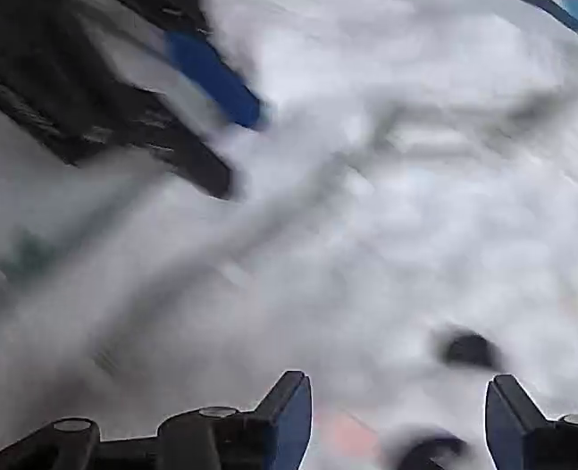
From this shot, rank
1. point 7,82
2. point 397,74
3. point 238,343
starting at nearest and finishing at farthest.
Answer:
point 7,82, point 238,343, point 397,74

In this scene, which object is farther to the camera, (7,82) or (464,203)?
(464,203)

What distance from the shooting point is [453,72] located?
337 mm

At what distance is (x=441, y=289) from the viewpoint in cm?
25.7

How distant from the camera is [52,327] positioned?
0.825 feet

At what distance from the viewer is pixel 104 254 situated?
0.900 ft

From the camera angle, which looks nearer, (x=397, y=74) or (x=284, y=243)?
(x=284, y=243)

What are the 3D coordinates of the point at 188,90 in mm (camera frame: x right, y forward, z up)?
(-51, 330, 72)

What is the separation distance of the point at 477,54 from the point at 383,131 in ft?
0.258

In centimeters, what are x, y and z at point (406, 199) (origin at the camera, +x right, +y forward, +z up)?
(5.1, 28.6, 1.5)

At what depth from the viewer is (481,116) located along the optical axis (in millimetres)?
317

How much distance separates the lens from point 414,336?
0.244m

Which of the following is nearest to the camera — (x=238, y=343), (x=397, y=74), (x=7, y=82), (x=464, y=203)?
(x=7, y=82)

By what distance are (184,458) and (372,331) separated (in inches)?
6.56

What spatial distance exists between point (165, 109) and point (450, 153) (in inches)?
5.23

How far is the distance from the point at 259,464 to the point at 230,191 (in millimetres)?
199

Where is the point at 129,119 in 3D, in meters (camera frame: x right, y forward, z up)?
(-0.060, 0.240, 0.042)

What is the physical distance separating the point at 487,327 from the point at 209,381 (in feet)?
0.347

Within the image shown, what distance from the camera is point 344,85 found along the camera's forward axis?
0.333 meters

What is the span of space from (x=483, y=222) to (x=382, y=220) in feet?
0.142

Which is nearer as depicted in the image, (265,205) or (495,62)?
(265,205)

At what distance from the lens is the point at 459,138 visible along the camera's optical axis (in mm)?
308

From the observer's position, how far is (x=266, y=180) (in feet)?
0.971
